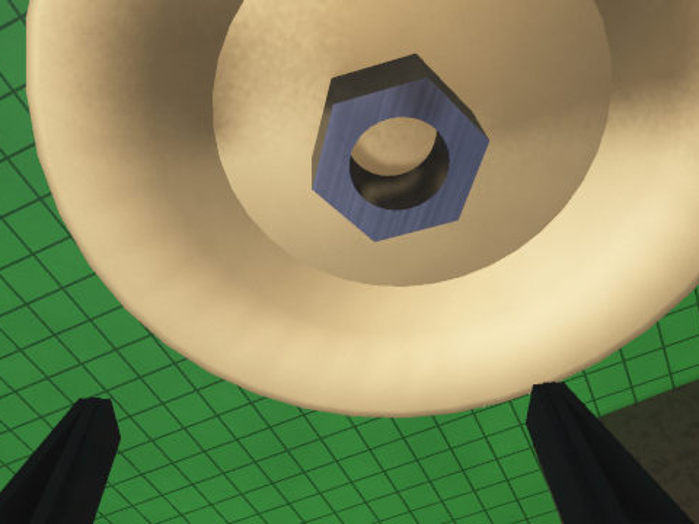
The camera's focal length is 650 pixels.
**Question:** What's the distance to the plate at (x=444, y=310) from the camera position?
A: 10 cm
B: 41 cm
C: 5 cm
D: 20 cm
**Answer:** D: 20 cm

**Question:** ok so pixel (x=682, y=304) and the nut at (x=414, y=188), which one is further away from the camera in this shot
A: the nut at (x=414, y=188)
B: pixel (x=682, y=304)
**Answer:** B: pixel (x=682, y=304)

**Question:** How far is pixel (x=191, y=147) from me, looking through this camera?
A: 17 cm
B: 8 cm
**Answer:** A: 17 cm

